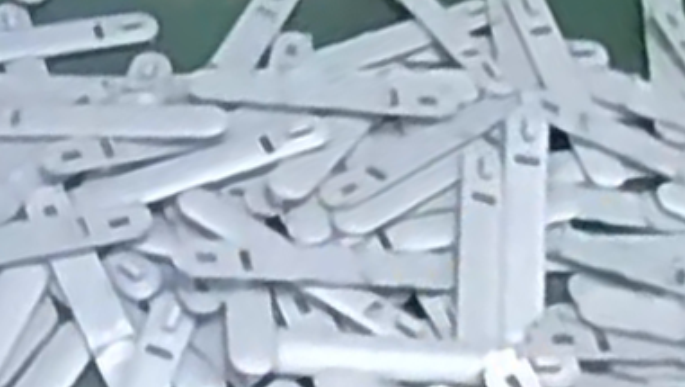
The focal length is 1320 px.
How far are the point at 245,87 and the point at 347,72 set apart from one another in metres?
0.042

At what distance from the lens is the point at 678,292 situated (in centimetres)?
44.9

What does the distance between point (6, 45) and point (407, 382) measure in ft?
0.641

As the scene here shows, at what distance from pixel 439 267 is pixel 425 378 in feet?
0.146

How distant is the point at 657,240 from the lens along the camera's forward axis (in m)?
0.464

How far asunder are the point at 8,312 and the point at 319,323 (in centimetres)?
9.8

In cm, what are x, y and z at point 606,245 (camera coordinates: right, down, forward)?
(8.7, 1.7, 45.7)

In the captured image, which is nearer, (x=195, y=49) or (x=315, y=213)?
(x=315, y=213)

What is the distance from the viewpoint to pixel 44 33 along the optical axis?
0.484 m

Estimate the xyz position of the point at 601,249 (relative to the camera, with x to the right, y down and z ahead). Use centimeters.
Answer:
(8.5, 1.9, 45.6)

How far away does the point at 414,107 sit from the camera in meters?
0.477

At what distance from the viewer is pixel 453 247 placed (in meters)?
0.441

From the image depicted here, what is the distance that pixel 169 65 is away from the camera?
0.478m

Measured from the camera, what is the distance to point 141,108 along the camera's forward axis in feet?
1.482

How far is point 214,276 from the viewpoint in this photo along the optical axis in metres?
0.411

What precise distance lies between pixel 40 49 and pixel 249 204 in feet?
0.352

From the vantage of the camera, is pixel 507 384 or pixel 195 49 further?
pixel 195 49

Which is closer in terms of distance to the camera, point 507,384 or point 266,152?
point 507,384

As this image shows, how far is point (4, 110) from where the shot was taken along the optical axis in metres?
0.444

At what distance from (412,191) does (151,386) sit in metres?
0.113

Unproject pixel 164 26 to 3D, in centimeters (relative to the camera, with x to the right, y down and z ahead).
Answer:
(-6.7, -6.4, 49.7)
